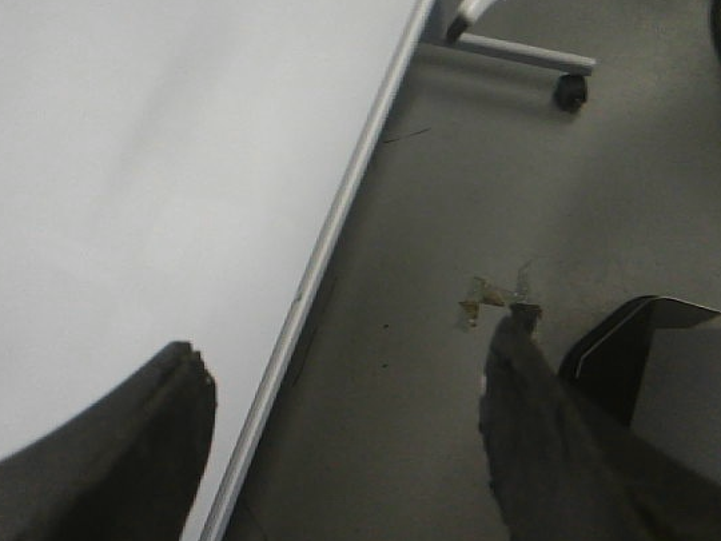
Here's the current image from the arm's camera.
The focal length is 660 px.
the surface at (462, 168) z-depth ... 1129 mm
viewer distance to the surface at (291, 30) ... 437 mm
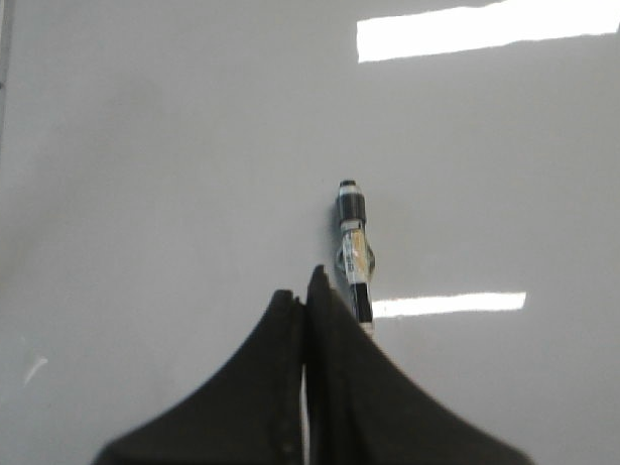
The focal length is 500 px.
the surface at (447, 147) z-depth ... 405 mm
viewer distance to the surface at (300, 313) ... 110 mm
